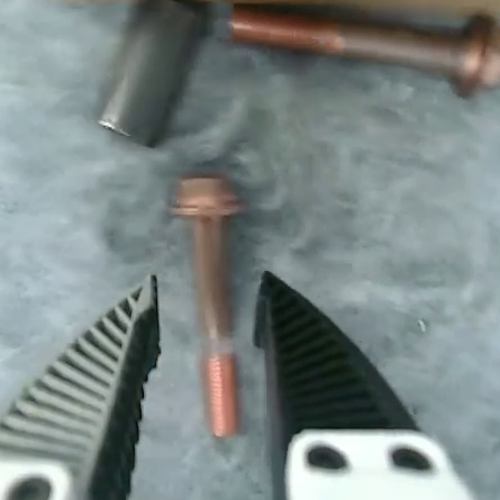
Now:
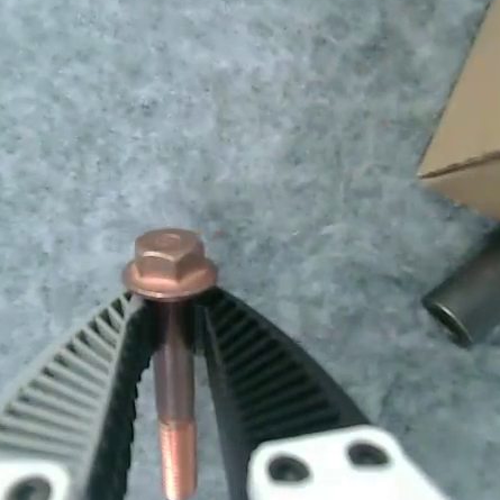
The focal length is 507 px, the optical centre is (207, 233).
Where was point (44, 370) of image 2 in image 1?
on the gripper
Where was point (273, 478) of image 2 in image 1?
on the gripper
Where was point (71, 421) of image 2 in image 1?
on the gripper
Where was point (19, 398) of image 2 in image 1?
on the gripper
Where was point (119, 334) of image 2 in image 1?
on the gripper
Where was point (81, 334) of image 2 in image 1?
on the gripper
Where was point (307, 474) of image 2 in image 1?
on the gripper
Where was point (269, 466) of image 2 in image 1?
on the gripper
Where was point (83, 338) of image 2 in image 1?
on the gripper
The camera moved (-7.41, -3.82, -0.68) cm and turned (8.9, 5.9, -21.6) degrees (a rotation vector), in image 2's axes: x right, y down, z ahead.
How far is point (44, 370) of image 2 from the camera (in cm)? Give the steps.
Same point in image 1: it moves with the camera, so can't triangulate
Depth ≈ 9.4 cm
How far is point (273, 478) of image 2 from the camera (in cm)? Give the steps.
Same point in image 1: it moves with the camera, so can't triangulate
Depth ≈ 7.1 cm
